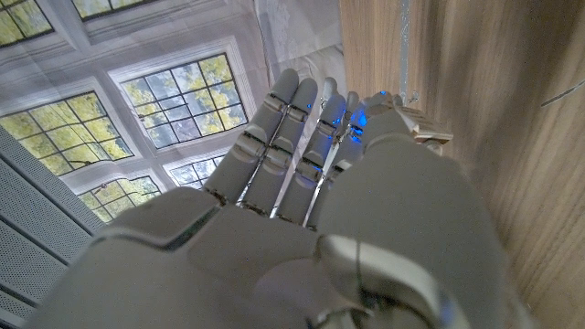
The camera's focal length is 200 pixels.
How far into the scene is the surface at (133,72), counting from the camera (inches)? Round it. about 19 inches
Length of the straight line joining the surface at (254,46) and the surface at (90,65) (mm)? about 372 millimetres
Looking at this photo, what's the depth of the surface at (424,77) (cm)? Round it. about 28 centimetres
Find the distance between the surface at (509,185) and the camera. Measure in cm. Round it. about 21 centimetres
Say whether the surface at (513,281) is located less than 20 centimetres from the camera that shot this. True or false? false
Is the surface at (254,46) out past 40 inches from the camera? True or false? false
